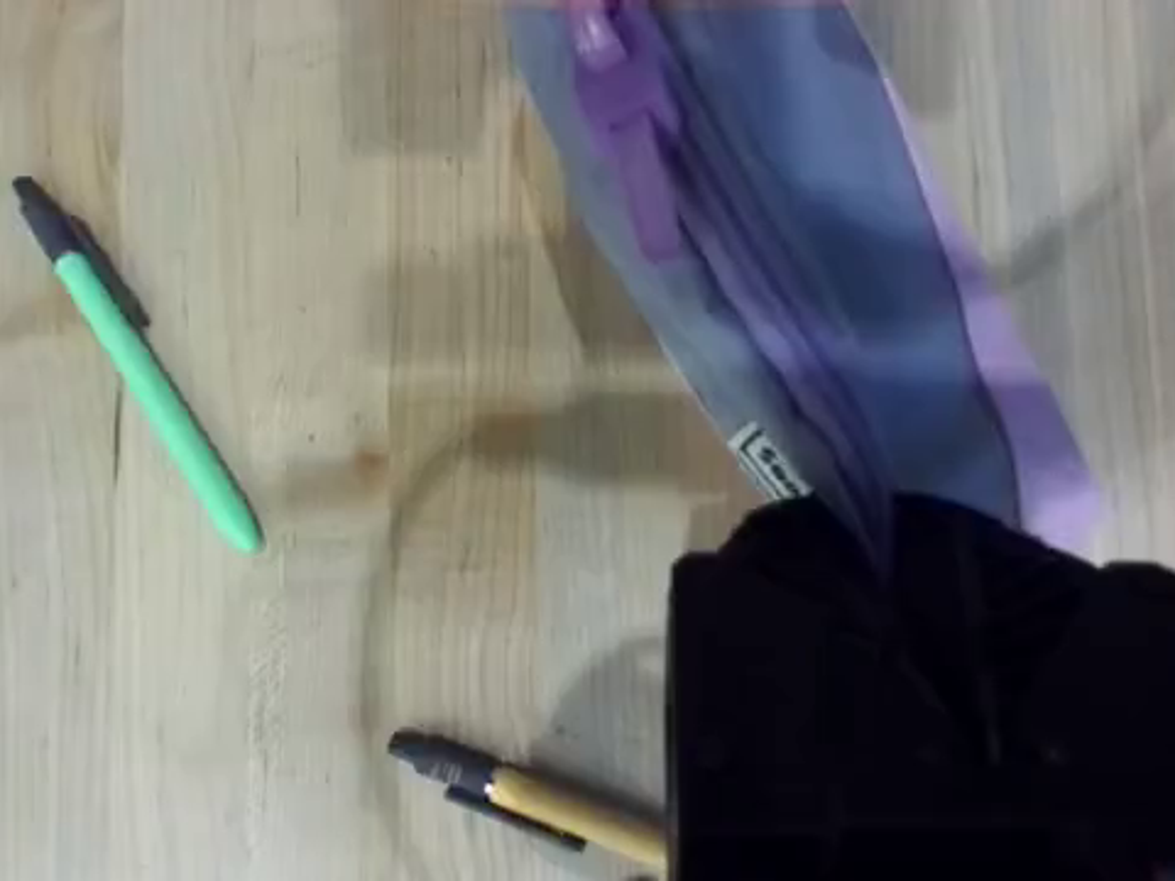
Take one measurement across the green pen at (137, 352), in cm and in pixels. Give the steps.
Actual span ≈ 14.6 cm
Edges: (26, 177), (261, 547)
Span in the image = √((261 − 26)² + (547 − 177)²) = 438 px
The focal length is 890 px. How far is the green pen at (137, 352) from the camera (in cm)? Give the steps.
Distance from the camera = focal length × actual span ÷ span in the image = 890 × 14.6 ÷ 438 = 29.7 cm
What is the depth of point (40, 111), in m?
0.300
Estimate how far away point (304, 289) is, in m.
0.285
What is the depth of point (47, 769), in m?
0.280
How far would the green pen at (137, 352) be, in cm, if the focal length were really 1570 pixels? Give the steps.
Distance from the camera = focal length × actual span ÷ span in the image = 1570 × 14.6 ÷ 438 = 52.3 cm
